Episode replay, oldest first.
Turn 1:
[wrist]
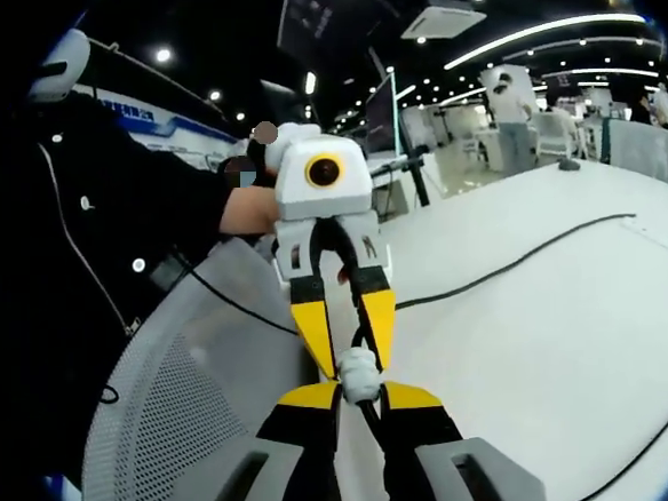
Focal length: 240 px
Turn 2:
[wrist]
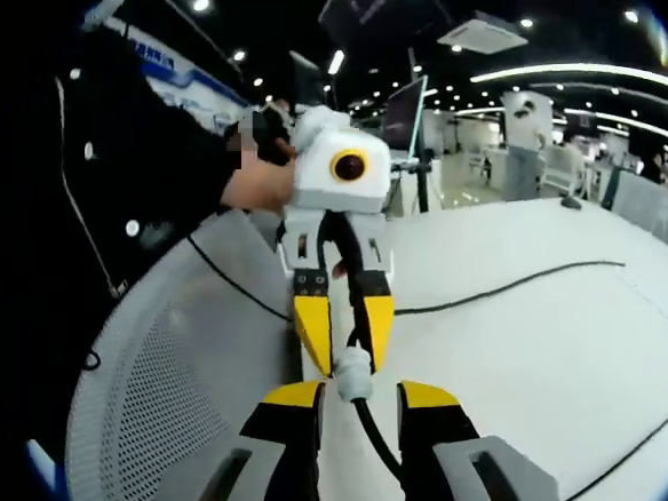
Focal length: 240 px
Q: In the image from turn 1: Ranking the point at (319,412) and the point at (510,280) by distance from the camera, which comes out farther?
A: The point at (510,280)
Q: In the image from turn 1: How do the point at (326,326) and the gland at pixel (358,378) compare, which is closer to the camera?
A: The gland at pixel (358,378)
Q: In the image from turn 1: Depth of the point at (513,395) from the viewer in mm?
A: 130 millimeters
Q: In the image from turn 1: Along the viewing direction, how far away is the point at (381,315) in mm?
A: 143 millimeters
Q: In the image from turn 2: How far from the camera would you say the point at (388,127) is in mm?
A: 712 millimeters
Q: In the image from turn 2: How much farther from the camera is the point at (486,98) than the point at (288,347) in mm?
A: 3134 millimeters
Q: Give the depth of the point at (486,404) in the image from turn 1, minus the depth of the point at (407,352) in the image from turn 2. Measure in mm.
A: -101 millimeters
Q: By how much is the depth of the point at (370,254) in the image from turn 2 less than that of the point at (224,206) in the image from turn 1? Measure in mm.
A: 128 millimeters
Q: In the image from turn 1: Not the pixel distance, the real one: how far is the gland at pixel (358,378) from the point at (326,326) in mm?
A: 40 millimeters
